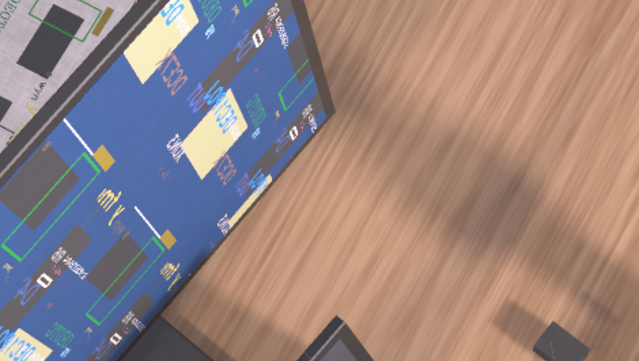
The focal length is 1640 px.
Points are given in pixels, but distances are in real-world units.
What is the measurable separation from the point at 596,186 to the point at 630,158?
0.034 meters

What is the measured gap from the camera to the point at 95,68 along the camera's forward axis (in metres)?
0.755

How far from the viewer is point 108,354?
1048 mm

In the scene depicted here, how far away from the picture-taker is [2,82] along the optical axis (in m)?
2.004

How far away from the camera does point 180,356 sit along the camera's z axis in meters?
1.193

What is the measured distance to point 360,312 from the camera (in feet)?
3.933

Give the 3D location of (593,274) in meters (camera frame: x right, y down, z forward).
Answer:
(0.199, 0.069, 1.190)

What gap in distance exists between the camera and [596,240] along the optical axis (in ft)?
3.925

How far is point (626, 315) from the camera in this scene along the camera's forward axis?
1.179 m

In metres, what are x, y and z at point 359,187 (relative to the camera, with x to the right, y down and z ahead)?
(0.030, 0.006, 1.225)

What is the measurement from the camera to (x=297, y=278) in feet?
3.971

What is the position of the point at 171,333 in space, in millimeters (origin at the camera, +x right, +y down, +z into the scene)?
(-107, 111, 1198)

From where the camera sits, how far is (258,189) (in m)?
1.083
